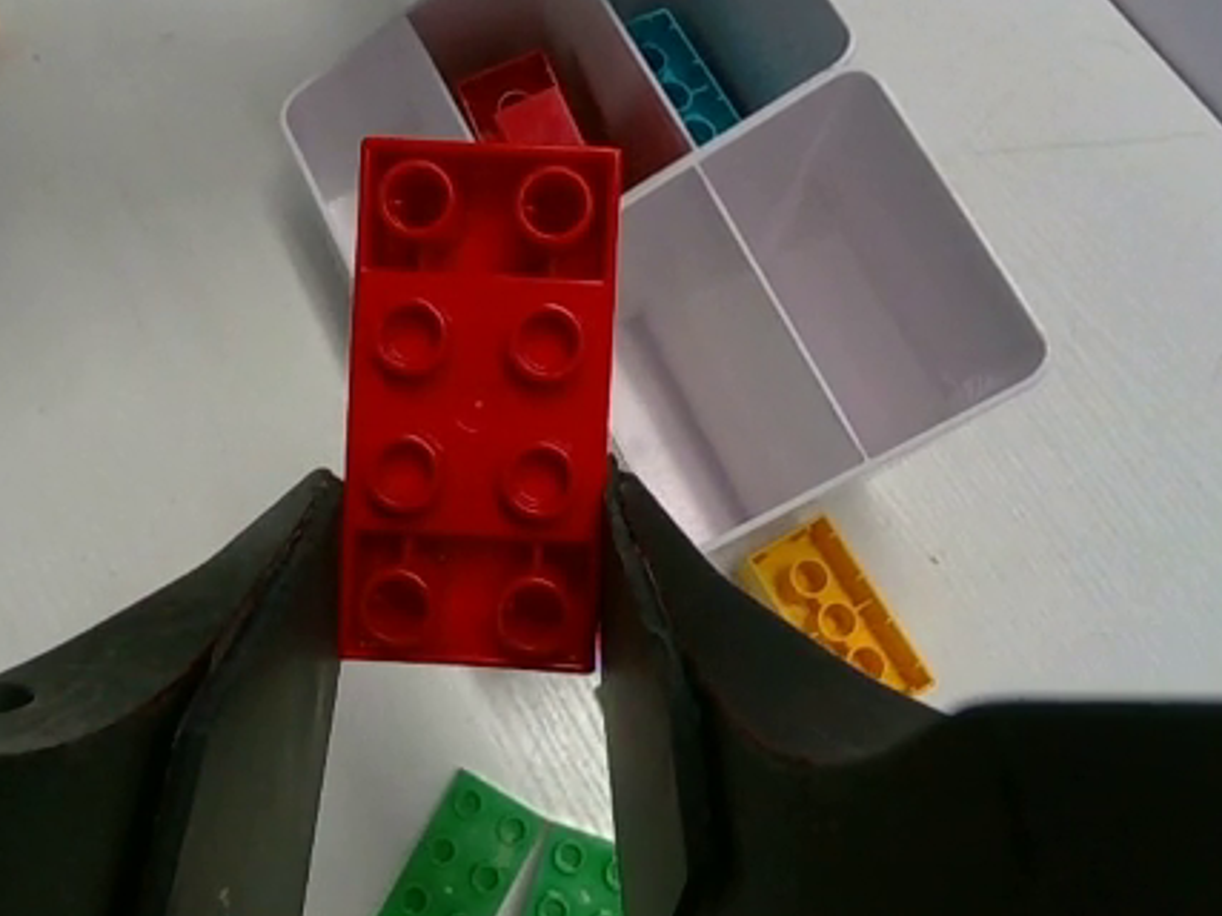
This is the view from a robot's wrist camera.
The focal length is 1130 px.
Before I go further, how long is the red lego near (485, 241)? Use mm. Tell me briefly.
I'd put the red lego near (485, 241) at 61 millimetres.
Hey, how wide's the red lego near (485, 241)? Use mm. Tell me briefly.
Maybe 30 millimetres.
